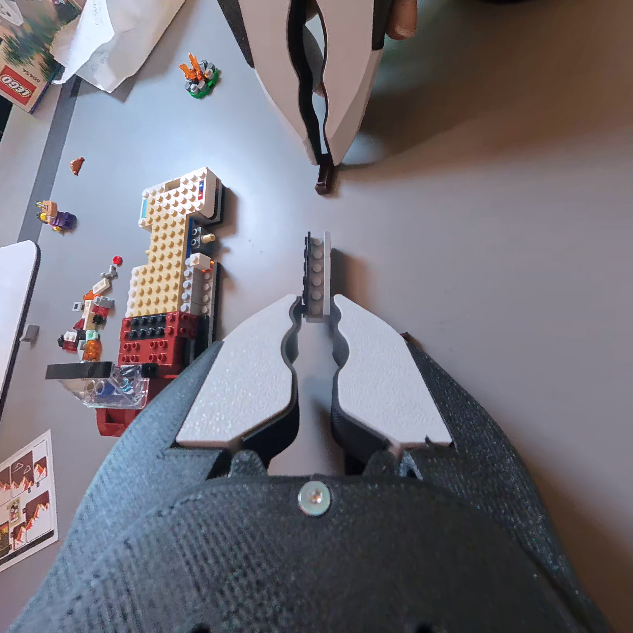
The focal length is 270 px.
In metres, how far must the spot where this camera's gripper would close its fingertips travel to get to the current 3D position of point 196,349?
0.090

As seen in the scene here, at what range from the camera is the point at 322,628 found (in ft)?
0.120

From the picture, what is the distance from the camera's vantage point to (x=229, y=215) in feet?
0.653

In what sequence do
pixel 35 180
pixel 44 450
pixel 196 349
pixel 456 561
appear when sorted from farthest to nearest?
pixel 35 180, pixel 44 450, pixel 196 349, pixel 456 561

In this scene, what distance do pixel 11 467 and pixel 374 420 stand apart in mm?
347

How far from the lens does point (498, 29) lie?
0.489 ft

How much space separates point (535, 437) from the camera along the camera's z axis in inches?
4.33

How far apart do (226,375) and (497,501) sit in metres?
0.072

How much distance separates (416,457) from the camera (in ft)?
0.199

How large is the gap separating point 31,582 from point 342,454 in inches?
10.54

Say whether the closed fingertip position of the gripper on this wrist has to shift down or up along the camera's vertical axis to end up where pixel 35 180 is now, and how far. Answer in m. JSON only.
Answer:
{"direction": "up", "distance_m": 0.161}

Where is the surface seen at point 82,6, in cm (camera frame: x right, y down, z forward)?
(-31.6, -41.8, 35.8)

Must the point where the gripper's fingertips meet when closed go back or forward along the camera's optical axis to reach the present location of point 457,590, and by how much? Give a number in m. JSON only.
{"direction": "back", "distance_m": 0.104}

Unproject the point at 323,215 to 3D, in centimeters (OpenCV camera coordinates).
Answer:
(0.5, -6.4, 16.9)

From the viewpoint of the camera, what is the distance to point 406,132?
0.519 feet

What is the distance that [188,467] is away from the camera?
58 millimetres

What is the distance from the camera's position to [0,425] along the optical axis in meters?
0.255

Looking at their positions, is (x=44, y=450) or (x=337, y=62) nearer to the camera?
(x=337, y=62)

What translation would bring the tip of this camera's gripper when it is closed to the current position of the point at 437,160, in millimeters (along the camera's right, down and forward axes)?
(68, -78, 4)

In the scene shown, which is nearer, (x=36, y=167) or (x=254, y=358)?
(x=254, y=358)

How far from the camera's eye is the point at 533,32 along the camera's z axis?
14.2 centimetres

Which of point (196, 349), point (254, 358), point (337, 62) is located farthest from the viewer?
point (196, 349)

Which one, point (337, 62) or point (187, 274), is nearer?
point (337, 62)

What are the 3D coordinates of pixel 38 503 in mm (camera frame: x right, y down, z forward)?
(-224, 151, 214)

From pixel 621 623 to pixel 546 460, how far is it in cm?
5.2

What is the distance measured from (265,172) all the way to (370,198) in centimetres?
8.5

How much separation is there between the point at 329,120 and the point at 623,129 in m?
0.135
